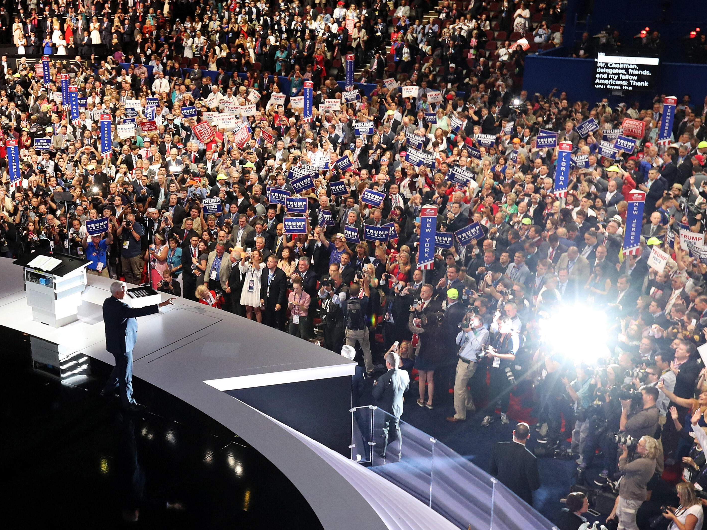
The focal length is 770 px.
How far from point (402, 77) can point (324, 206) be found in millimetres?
8567

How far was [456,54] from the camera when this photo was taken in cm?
2042

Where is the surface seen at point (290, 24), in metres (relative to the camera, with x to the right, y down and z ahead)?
(-2.01, -7.64, 24.52)

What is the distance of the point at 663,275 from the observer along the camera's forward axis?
9358 mm

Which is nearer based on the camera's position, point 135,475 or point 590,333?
point 135,475

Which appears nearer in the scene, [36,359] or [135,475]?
[135,475]

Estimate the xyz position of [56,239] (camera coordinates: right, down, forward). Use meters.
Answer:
(-4.72, -0.41, 12.23)

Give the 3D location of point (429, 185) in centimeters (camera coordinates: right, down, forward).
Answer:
(132, -138, 1348)

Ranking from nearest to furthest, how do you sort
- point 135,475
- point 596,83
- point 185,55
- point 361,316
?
point 135,475
point 361,316
point 596,83
point 185,55

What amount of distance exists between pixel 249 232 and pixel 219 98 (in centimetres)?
935

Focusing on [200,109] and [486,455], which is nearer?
[486,455]

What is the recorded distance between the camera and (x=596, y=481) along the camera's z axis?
24.4 ft

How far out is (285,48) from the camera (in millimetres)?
23445

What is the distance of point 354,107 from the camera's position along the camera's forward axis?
19.2m

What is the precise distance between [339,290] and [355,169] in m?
5.81

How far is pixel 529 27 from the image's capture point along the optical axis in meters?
21.6

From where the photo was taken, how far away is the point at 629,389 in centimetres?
771

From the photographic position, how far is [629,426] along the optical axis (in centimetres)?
745

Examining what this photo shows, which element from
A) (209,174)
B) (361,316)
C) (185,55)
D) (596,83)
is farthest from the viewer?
(185,55)

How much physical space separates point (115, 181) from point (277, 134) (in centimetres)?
405

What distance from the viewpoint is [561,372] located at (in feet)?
27.4

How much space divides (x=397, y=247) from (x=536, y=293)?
243 centimetres

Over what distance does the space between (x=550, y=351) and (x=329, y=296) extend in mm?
2848
